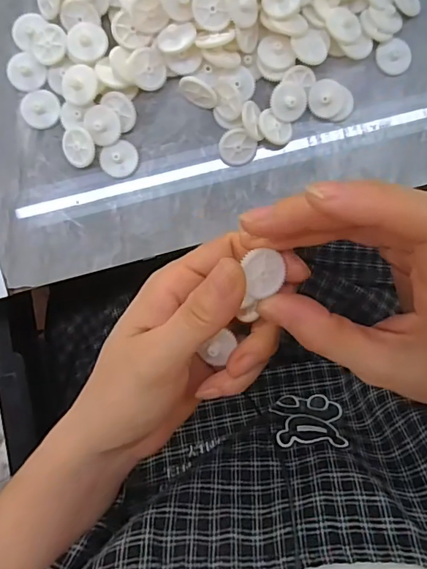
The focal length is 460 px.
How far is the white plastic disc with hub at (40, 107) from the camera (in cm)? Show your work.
Edge pixels: (19, 109), (61, 109)
Actual size ≈ 2.4 cm
Size in the image = 61 - 19 = 42 px
Distance = focal length * actual size / size in the image = 460 * 2.4 / 42 = 26.3 cm
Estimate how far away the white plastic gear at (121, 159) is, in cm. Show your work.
Edge pixels: (98, 159), (138, 159)
Actual size ≈ 2.3 cm
Size in the image = 138 - 98 = 40 px
Distance = focal length * actual size / size in the image = 460 * 2.3 / 40 = 26.4 cm
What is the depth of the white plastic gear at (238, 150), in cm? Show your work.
Edge pixels: (218, 146), (258, 146)
Actual size ≈ 2.3 cm
Size in the image = 258 - 218 = 40 px
Distance = focal length * actual size / size in the image = 460 * 2.3 / 40 = 26.4 cm
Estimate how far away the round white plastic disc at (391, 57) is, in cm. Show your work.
Edge pixels: (393, 38), (393, 76)
Actual size ≈ 2.3 cm
Size in the image = 76 - 38 = 38 px
Distance = focal length * actual size / size in the image = 460 * 2.3 / 38 = 27.8 cm
